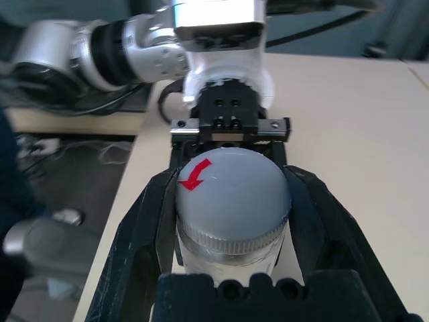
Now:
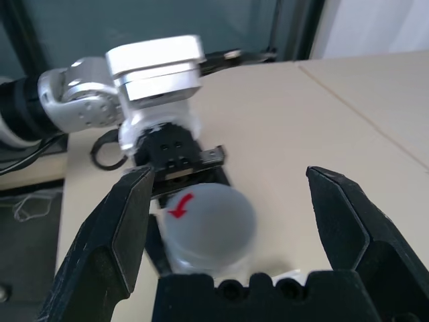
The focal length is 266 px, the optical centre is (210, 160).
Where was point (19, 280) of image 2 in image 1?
[91, 212]
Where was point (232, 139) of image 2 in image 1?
[305, 129]
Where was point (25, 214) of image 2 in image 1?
[107, 158]
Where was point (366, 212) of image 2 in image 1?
on the gripper
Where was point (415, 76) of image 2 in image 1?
out of view
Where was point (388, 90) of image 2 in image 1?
out of view
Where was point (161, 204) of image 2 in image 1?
hidden
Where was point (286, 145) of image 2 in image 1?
[367, 149]
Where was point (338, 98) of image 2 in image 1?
out of view
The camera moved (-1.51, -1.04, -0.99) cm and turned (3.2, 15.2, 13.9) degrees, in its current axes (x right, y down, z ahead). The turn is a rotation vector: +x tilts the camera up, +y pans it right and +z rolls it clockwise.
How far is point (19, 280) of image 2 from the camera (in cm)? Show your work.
Same point in image 1: (91, 212)
Lens distortion: small
With the camera's turn undone = (91, 212) rotated by (-3.2, -15.2, -13.9) degrees = (13, 280)
Parallax in x = 13 − 19 = -6 px, too small to triangulate
Depth ≈ 109.2 cm
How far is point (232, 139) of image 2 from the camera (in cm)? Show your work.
Same point in image 1: (305, 129)
Lens distortion: small
With the camera's turn undone = (305, 129) rotated by (-3.2, -15.2, -13.9) degrees = (223, 133)
Parallax in x = 223 − 232 = -9 px, too small to triangulate
Depth ≈ 49.7 cm
